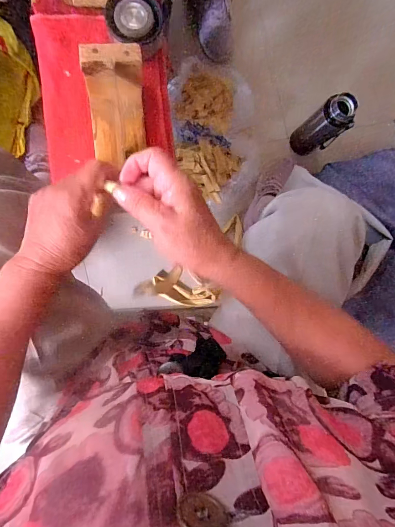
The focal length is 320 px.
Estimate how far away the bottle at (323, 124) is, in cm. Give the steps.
Edges: (295, 153), (355, 97)
True size ≈ 20.3 cm
Size in pixels = √((355 − 295)² + (153 − 97)²) = 82 px
Depth = focal length × true size ÷ size in pixels = 320 × 20.3 ÷ 82 = 79.2 cm
